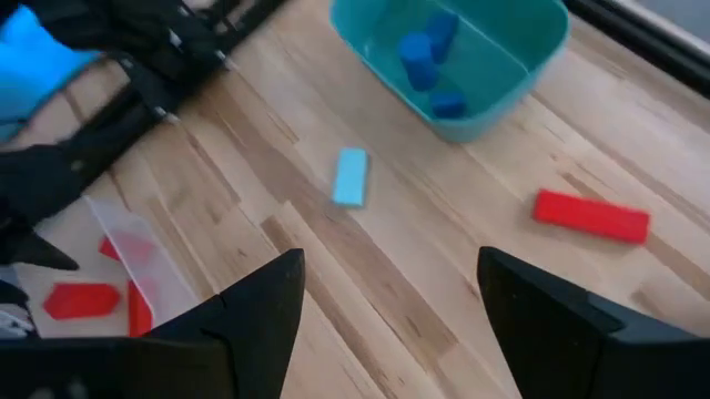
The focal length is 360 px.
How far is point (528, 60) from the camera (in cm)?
36.9
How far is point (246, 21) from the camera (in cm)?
47.9
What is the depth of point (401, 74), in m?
0.414
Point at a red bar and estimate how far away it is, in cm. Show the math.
Location: (591, 216)
Edges: (588, 233), (596, 199)
Size in the image = √((596 - 588)² + (233 - 199)²) = 35 px
Actual size ≈ 3.1 cm
Depth = focal length × actual size / size in the image = 360 × 3.1 / 35 = 31.9 cm
